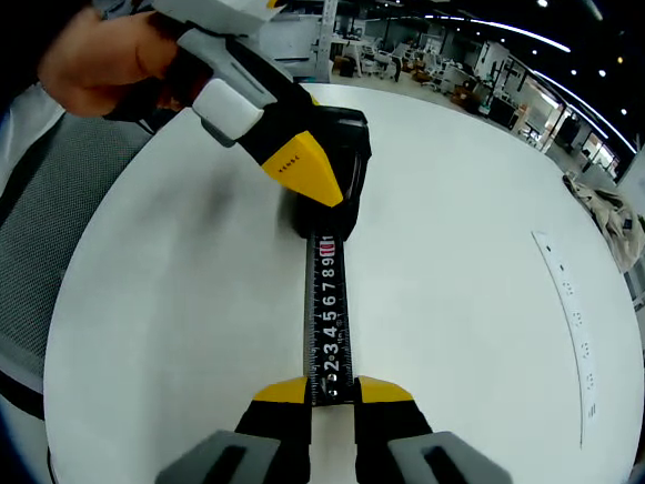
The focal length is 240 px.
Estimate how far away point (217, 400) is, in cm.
11.1
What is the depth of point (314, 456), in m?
0.10
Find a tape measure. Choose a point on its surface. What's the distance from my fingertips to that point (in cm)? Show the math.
Where the fingertips would meet: at (342, 374), depth ≈ 12.5 cm
Tape measure: at (329, 360), depth ≈ 11.5 cm
Forward = object depth - fingertip depth = 11.5 - 12.5 = -1.0 cm
Right of the fingertips ≈ -0.7 cm
Down from the fingertips ≈ -1.4 cm
Straight-line distance = sqrt(forward^2 + right^2 + down^2) = sqrt((-1.0)^2 + (-0.7)^2 + (-1.4)^2) = 1.9 cm
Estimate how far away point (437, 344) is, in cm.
14.5
